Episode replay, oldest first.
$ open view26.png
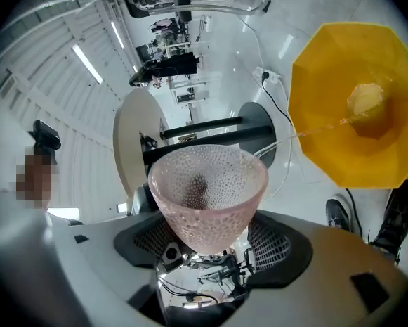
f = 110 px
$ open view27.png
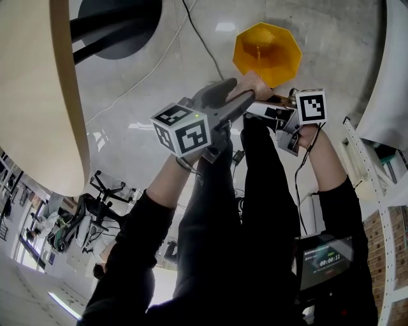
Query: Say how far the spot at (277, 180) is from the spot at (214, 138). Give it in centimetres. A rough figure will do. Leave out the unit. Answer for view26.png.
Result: 52
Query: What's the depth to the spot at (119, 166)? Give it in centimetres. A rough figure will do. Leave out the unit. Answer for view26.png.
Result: 30
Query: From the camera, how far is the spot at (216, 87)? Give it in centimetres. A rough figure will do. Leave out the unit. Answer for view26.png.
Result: 135
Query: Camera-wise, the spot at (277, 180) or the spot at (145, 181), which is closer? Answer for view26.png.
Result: spot at (145, 181)
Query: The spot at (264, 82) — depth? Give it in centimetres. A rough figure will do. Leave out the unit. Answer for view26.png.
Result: 46
